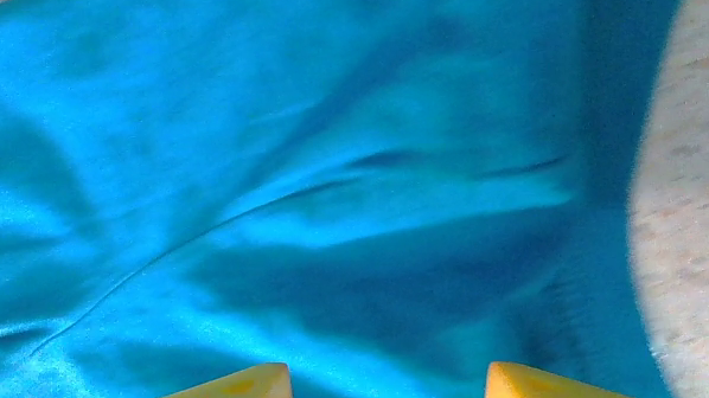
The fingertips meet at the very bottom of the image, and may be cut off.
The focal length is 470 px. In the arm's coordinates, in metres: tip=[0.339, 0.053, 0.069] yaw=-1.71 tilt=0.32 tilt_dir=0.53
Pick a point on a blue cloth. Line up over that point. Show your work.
Blue cloth: at (333, 151)
Where the gripper would land: (420, 294)
Offset right in the picture: about -0.024 m
Offset up in the picture: about 0.044 m
Picture right, in the arm's axes = (cos(yaw), sin(yaw)) = (cos(-1.71), sin(-1.71)) = (-0.139, -0.990)
Picture up, in the arm's axes = (-sin(yaw), cos(yaw)) = (0.990, -0.139)
Move = offset right * picture right + offset up * picture up = -0.024 * (-0.139, -0.990) + 0.044 * (0.990, -0.139) = (0.047, 0.018) m
Goal = tip + move = (0.339, 0.053) + (0.047, 0.018) = (0.386, 0.071) m
Length of the move = sqrt(0.047^2 + 0.018^2) = 0.050 m
Lined up already (within 0.02 m)? 0.050 >= 0.02, so no
